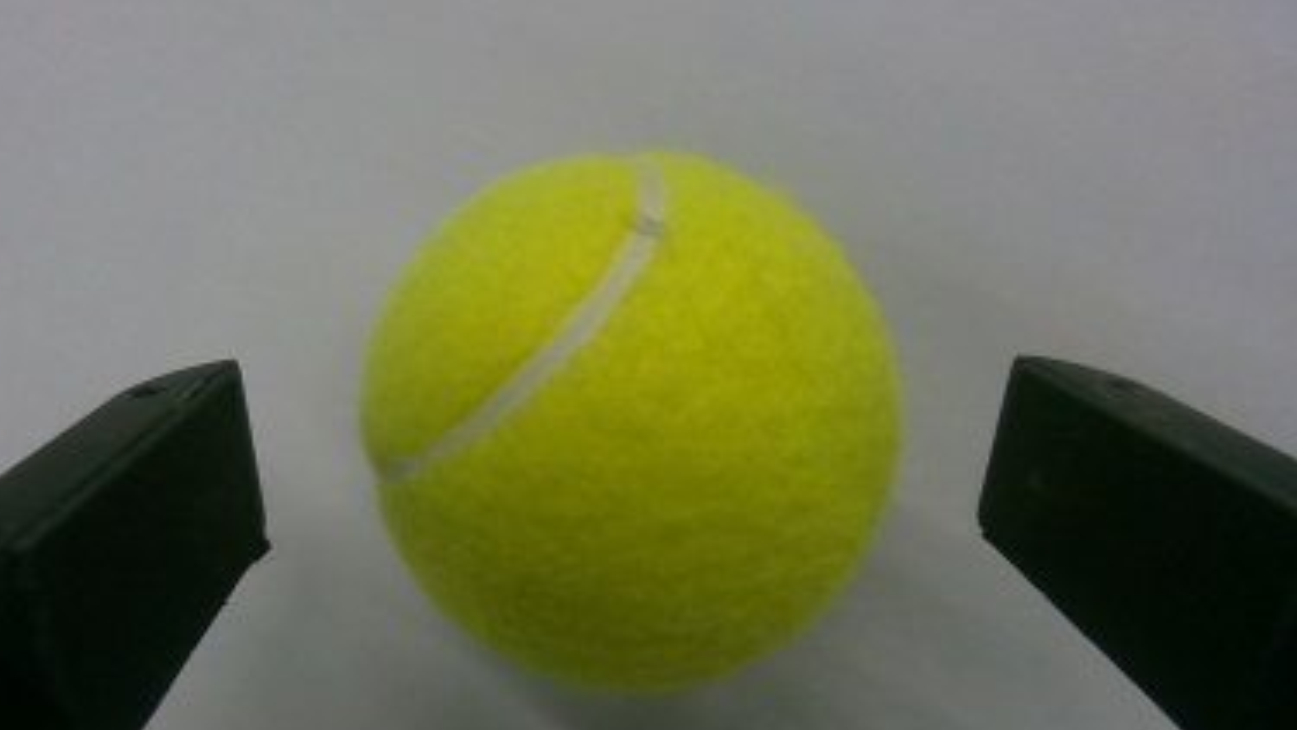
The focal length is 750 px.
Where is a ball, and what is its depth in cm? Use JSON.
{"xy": [631, 416], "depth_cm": 6.9}
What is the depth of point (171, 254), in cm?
14.9
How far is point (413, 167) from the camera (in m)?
0.151
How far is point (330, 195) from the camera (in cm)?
15.0
